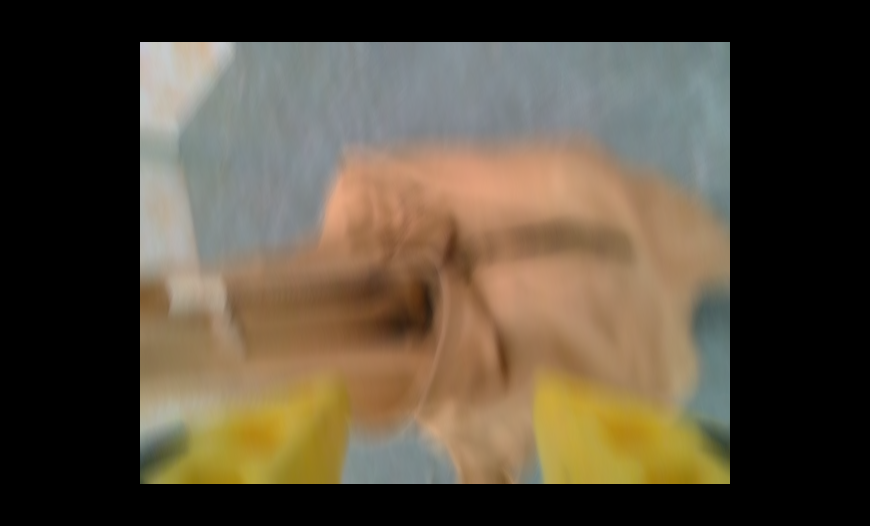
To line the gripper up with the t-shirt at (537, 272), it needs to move 51 mm to the right.
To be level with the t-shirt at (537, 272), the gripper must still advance 98 mm.
